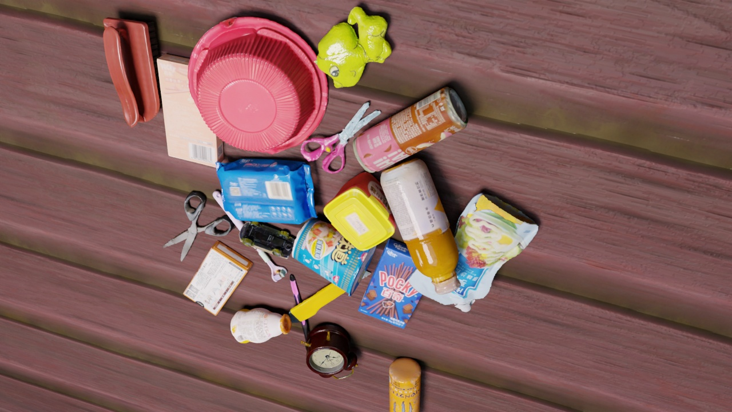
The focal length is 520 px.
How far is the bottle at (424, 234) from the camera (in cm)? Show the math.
Edges: (399, 164), (449, 292)
Physical span across the line of sight ≈ 19.0 cm
Apparent span = sqrt((449 - 399)^2 + (292 - 164)^2) = 137 px
Distance = focal length * physical span / apparent span = 520 * 19.0 / 137 = 72.1 cm
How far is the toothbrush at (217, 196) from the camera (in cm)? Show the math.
Edges: (218, 189), (282, 278)
Physical span across the line of sight ≈ 18.4 cm
Apparent span = sqrt((282 - 218)^2 + (278 - 189)^2) = 110 px
Distance = focal length * physical span / apparent span = 520 * 18.4 / 110 = 87.0 cm
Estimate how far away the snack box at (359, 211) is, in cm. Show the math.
Edges: (344, 184), (385, 240)
Physical span across the line of sight ≈ 10.0 cm
Apparent span = sqrt((385 - 344)^2 + (240 - 184)^2) = 69 px
Distance = focal length * physical span / apparent span = 520 * 10.0 / 69 = 75.4 cm
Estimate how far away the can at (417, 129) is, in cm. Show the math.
Edges: (357, 160), (463, 103)
Physical span across the line of sight ≈ 15.6 cm
Apparent span = sqrt((463 - 357)^2 + (160 - 103)^2) = 120 px
Distance = focal length * physical span / apparent span = 520 * 15.6 / 120 = 67.6 cm
